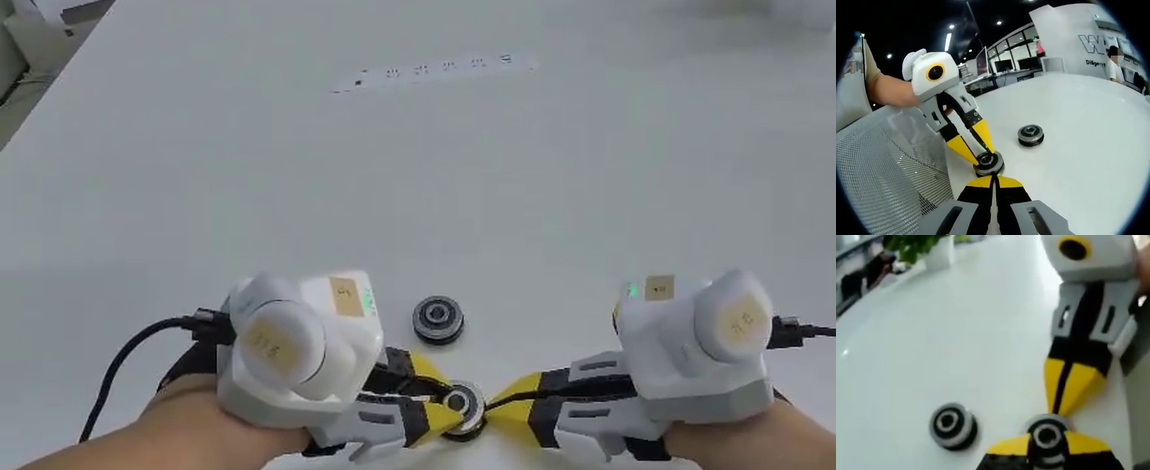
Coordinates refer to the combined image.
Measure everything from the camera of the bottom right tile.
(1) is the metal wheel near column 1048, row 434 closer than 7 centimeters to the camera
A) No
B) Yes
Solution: A)
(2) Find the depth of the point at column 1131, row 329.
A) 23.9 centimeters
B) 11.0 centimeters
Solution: B)
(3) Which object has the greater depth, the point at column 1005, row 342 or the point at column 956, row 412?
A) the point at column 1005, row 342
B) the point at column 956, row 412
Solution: A)
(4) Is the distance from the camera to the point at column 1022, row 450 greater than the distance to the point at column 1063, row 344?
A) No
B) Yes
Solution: A)
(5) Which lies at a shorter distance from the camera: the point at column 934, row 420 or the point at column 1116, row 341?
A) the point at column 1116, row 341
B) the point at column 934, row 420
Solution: A)
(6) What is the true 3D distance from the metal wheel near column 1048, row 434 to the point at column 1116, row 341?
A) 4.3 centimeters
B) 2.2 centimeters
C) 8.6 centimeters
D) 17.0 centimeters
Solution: C)
